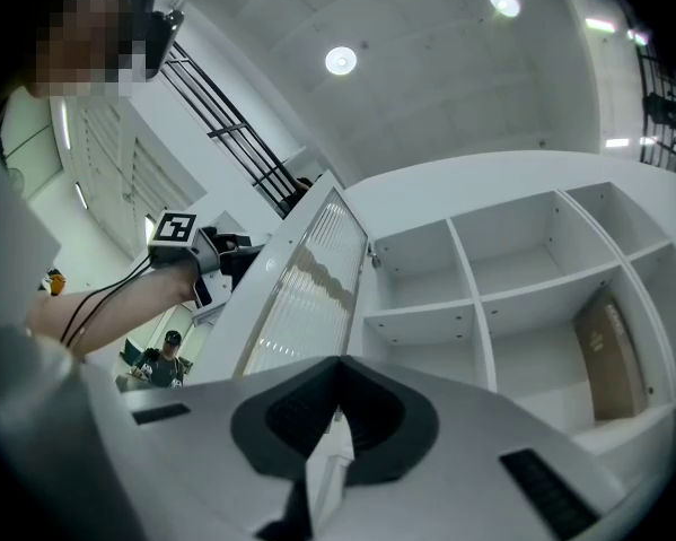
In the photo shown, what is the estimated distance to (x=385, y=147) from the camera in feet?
12.259

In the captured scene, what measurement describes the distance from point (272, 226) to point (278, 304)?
63.33 inches

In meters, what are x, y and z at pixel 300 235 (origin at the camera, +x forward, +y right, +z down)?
(0.326, -0.073, -0.069)

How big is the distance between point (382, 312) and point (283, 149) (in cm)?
347.2

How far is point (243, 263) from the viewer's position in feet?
0.814

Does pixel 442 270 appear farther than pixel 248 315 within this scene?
Yes

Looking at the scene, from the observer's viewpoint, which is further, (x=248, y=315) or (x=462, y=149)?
(x=462, y=149)

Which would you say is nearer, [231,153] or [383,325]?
[383,325]

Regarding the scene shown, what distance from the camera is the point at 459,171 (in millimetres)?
1061

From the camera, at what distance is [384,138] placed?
11.715 ft

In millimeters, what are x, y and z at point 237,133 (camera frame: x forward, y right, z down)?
(1690, -1310, -1788)

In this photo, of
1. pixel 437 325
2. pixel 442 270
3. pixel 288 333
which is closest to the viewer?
pixel 288 333

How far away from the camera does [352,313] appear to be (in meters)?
0.401

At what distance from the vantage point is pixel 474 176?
919 mm

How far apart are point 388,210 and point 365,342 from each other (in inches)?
41.64

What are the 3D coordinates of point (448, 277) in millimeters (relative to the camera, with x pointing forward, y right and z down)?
(603, 435, 26)

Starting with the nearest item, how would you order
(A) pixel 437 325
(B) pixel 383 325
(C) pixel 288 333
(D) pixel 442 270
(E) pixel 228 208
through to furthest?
(C) pixel 288 333 < (A) pixel 437 325 < (B) pixel 383 325 < (D) pixel 442 270 < (E) pixel 228 208

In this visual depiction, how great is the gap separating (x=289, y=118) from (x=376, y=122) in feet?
6.722

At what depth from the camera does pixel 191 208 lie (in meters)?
1.037

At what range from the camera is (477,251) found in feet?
1.742

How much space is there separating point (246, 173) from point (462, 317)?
248.7 cm

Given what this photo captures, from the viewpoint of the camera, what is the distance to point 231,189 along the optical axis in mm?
1348

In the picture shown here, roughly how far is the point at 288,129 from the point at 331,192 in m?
3.752
